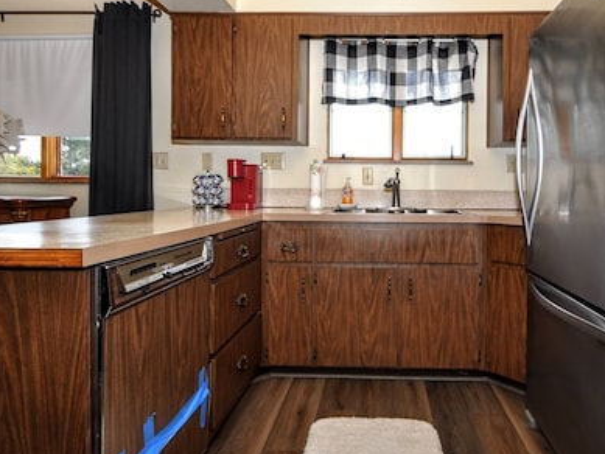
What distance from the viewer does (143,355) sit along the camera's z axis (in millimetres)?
1342

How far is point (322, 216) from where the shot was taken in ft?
8.31

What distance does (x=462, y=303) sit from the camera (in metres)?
2.46

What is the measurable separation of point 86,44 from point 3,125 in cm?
74

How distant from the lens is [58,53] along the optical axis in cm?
333

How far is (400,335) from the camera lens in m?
2.53

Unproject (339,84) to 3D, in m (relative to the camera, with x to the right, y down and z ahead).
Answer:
(0.25, -0.94, 2.96)

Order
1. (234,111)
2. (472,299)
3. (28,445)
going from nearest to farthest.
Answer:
1. (28,445)
2. (472,299)
3. (234,111)

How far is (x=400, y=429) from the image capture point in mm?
2024

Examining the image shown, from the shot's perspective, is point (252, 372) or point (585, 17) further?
point (252, 372)

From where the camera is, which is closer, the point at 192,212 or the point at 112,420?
the point at 112,420

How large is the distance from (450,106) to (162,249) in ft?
7.34

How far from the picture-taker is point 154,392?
142 centimetres

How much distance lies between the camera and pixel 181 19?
2.91m

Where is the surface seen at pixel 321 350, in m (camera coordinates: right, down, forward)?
(0.12, 0.68, 2.61)

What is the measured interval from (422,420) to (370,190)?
4.84 ft

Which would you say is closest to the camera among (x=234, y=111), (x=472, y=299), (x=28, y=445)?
(x=28, y=445)

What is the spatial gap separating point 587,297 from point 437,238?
1.13m

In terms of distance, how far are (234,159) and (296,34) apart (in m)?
0.89

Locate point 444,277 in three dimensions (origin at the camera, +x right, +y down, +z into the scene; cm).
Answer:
(79, 28, 246)

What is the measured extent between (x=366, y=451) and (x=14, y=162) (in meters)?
3.12

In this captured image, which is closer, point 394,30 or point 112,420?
point 112,420

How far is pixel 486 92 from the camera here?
2.84 meters
